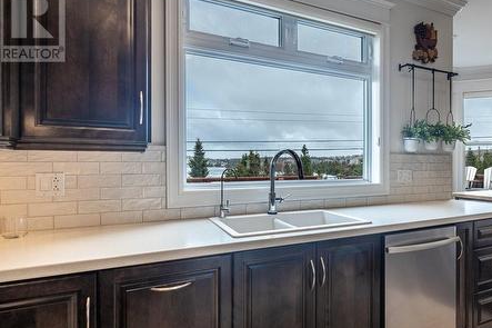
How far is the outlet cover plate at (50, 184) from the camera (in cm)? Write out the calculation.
Opposite edges: (34, 184), (65, 184)
Physical size ≈ 14.9 cm
Apparent size = 65 - 34 = 31 px
Focal length ≈ 360 px
Distance from the camera = focal length * physical size / apparent size = 360 * 14.9 / 31 = 173.0 cm
